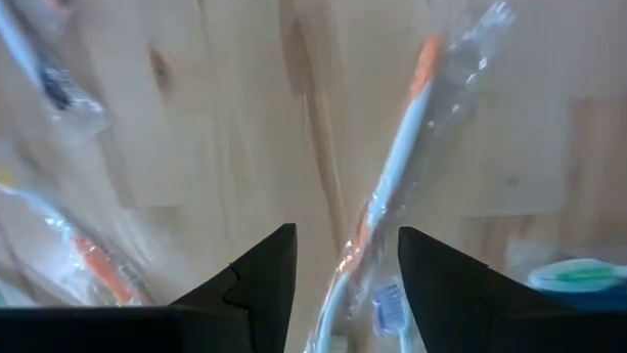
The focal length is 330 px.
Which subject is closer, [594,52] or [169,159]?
[594,52]

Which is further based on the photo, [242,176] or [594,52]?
[242,176]

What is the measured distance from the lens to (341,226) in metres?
0.161

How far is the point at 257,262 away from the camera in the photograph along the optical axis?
0.254ft

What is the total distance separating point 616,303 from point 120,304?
256mm

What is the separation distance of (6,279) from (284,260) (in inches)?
9.48

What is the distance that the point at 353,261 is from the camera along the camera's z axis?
0.543 feet

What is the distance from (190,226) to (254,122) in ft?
0.226

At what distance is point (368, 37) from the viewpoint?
0.133m

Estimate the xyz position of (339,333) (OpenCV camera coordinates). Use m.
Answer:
(0.014, 0.086, 0.180)

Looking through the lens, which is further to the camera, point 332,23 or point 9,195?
point 9,195

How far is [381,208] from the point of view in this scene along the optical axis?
15.4cm

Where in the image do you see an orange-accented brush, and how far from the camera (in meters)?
(397, 168), 0.145 meters

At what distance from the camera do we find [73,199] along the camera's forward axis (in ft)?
0.613

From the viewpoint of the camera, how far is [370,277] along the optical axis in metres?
0.167

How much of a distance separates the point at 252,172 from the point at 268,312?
0.320 feet

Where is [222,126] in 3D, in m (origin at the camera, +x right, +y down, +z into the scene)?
(-0.043, -0.024, 0.157)

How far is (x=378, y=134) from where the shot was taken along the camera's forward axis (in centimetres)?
14.4
